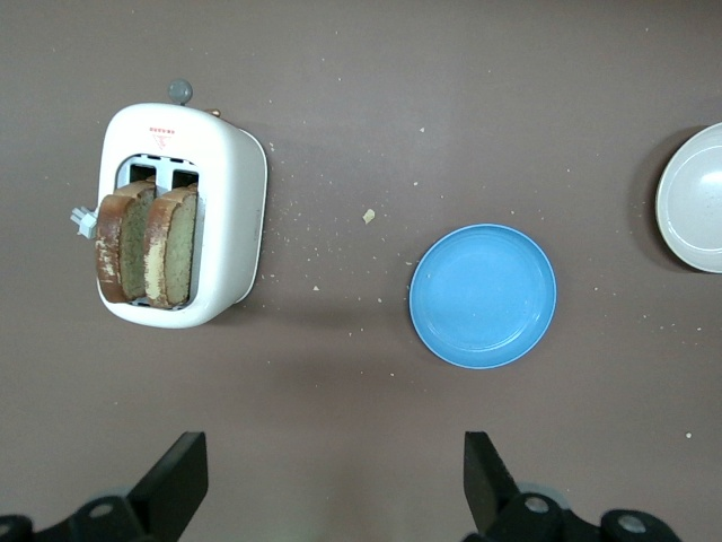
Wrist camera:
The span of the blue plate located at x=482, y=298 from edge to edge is 198 mm.
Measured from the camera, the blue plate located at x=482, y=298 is 603 mm away.
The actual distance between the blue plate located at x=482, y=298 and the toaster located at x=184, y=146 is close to 414 mm.
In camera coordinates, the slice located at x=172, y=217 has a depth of 368 mm.
